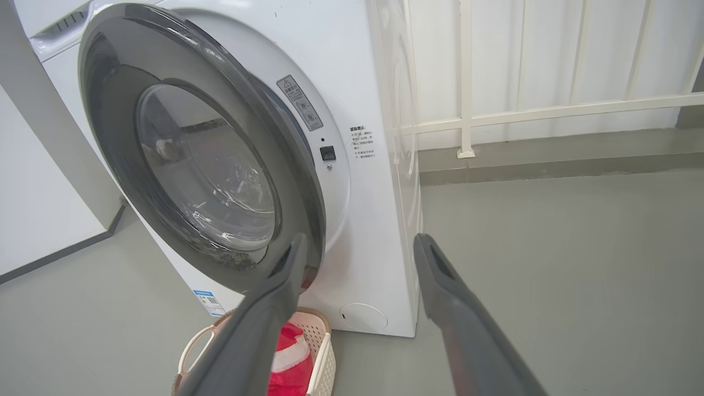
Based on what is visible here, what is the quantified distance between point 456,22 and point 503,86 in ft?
0.96

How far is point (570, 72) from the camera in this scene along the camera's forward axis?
0.93 metres

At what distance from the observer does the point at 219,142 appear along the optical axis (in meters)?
0.45

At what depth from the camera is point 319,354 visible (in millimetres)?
438

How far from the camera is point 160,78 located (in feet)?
1.10

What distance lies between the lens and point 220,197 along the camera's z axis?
0.52 meters

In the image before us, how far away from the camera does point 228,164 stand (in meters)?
0.48

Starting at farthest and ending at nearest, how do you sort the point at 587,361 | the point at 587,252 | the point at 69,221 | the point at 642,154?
the point at 69,221 → the point at 642,154 → the point at 587,252 → the point at 587,361

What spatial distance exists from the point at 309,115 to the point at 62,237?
1.66 meters

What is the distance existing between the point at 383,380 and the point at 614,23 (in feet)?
4.10

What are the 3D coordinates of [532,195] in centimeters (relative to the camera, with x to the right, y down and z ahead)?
(63.7, -0.2, 94.3)

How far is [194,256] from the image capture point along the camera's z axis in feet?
1.72

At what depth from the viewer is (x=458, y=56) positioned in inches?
38.51

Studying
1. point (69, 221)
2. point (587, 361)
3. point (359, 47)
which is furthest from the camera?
point (69, 221)

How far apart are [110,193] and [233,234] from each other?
1444 millimetres

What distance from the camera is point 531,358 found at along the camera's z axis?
48.6cm

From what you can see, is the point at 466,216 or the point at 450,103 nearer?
the point at 466,216

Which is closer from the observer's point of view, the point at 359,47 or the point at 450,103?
the point at 359,47

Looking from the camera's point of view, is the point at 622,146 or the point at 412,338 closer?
the point at 412,338

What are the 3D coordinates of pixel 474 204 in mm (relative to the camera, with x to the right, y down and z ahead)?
(441, 30, 967)

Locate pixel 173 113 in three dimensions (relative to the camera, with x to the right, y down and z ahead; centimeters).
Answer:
(-28.8, -13.4, 43.0)

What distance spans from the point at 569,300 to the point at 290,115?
68.2cm

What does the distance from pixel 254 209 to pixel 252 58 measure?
0.26 meters
